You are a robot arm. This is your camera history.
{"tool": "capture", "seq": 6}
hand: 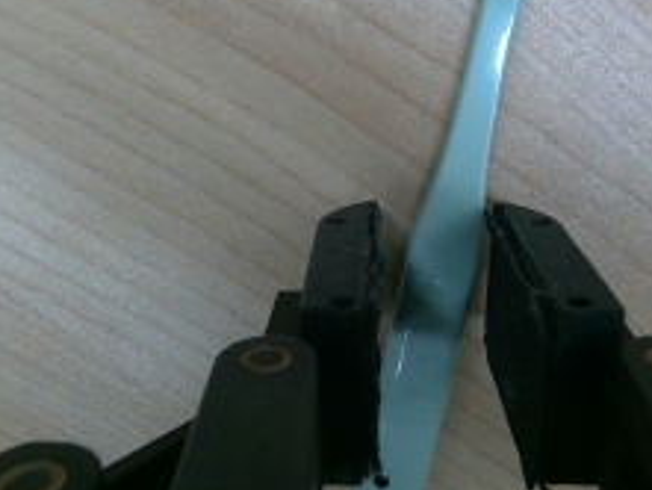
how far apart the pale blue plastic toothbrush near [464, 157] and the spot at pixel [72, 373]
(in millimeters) 82 millimetres.
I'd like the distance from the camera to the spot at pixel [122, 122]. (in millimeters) 109 millimetres.
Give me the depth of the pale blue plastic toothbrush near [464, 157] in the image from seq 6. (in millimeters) 105 millimetres.
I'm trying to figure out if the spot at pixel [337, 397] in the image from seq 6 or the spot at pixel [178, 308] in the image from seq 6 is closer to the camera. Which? The spot at pixel [337, 397] in the image from seq 6.
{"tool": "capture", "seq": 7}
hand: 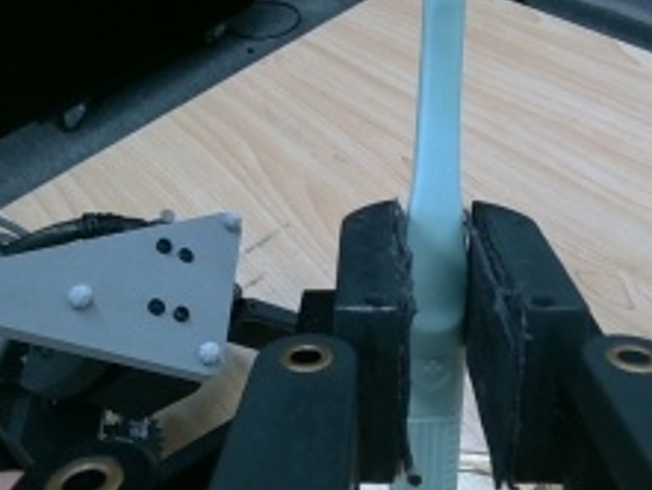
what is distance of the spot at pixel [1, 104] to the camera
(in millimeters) 1305 millimetres.
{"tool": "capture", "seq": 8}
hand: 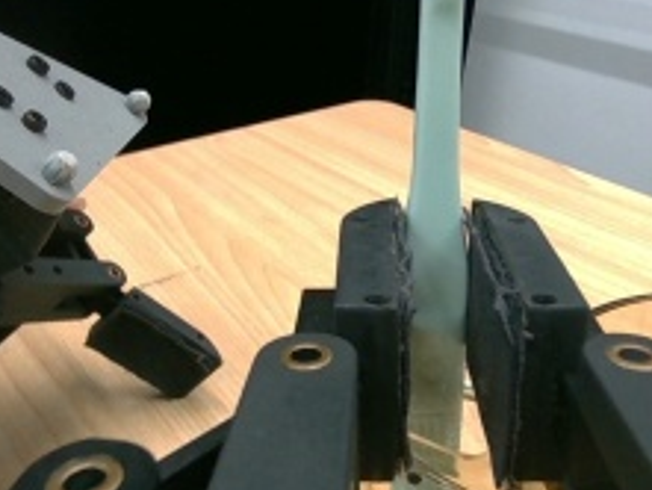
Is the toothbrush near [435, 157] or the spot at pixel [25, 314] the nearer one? The toothbrush near [435, 157].
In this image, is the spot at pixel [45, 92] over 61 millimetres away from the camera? Yep.
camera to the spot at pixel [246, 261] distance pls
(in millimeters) 314 millimetres.
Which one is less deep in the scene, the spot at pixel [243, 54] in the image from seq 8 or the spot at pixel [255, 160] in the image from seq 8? The spot at pixel [255, 160] in the image from seq 8.
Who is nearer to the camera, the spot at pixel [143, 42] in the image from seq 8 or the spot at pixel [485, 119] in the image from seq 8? The spot at pixel [143, 42] in the image from seq 8.
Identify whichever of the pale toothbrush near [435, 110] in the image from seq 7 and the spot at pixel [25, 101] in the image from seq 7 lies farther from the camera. The spot at pixel [25, 101] in the image from seq 7.
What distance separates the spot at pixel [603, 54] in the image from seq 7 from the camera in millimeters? 417 millimetres.
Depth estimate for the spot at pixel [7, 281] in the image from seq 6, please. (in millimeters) 120 millimetres.
